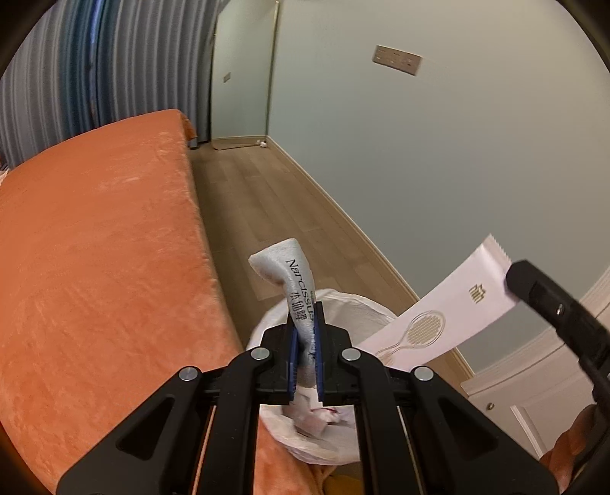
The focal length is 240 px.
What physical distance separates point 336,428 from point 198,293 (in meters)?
0.34

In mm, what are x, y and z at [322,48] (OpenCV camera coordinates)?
(104, -1181, 1022)

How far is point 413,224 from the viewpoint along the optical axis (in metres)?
0.92

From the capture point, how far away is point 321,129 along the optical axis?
1282mm

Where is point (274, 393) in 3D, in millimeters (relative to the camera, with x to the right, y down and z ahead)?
(-10, 46, 64)

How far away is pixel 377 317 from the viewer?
35.8 cm

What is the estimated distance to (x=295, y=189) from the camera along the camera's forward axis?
1.50m

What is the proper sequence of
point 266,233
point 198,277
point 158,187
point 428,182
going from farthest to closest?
1. point 266,233
2. point 428,182
3. point 158,187
4. point 198,277

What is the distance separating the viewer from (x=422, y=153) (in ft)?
2.56

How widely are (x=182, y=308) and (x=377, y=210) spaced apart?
970 mm

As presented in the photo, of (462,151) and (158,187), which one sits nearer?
(158,187)

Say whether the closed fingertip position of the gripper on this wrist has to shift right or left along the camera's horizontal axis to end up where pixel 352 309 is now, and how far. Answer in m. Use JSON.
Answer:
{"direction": "right", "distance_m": 0.076}

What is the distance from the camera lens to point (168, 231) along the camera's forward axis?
42.7cm

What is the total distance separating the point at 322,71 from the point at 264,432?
61.00 inches

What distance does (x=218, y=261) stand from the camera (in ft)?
3.29

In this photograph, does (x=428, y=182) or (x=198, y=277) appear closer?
(x=198, y=277)

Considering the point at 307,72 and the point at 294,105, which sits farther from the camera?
the point at 294,105

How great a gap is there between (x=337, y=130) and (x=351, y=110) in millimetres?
157

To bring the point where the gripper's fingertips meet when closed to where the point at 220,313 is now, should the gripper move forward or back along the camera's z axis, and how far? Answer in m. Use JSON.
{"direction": "forward", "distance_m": 0.220}

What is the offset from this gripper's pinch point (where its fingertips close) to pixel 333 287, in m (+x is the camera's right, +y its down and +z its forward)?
(0.126, 0.141, 0.889)

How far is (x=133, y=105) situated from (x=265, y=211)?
4.583ft

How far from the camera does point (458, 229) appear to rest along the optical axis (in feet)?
2.41

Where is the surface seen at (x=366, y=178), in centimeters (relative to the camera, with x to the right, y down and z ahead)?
(30.0, -33.8, 109.2)

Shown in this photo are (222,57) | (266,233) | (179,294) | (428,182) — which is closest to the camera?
(179,294)

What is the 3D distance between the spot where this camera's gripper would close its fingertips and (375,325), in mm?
284

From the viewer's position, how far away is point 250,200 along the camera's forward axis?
134.8 centimetres

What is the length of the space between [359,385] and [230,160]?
1849mm
